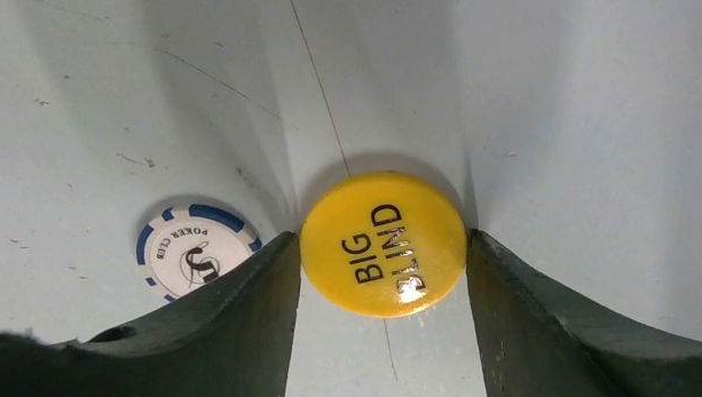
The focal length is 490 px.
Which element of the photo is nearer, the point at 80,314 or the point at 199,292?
the point at 199,292

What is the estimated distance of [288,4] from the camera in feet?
0.39

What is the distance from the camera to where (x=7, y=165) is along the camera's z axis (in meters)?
0.15

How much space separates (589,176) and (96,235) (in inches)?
5.85

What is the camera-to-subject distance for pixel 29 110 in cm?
13.8

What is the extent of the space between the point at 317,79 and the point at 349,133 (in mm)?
17

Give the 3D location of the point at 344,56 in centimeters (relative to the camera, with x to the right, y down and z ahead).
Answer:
(-0.1, -3.6, 12.4)

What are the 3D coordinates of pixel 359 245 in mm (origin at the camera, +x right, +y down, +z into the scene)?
(3, 14, 144)

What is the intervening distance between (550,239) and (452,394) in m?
0.07

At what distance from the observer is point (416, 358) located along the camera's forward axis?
0.17 meters

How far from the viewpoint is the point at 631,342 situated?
0.210 ft

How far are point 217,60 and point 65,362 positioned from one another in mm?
97

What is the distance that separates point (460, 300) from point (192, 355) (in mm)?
111

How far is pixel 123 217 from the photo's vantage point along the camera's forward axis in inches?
6.05

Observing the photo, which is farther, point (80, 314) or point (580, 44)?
point (80, 314)

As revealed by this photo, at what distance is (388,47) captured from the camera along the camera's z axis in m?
0.12

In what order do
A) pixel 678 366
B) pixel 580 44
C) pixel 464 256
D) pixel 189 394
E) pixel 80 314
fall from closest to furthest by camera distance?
pixel 678 366 → pixel 189 394 → pixel 580 44 → pixel 464 256 → pixel 80 314

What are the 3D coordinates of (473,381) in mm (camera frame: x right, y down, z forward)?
(45, 67, 179)

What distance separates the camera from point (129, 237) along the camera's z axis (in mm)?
157

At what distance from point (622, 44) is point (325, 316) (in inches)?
4.74

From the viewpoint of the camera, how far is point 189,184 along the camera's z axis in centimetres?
14.6

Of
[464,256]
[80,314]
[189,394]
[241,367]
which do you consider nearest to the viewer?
[189,394]

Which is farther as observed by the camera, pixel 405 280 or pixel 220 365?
pixel 405 280
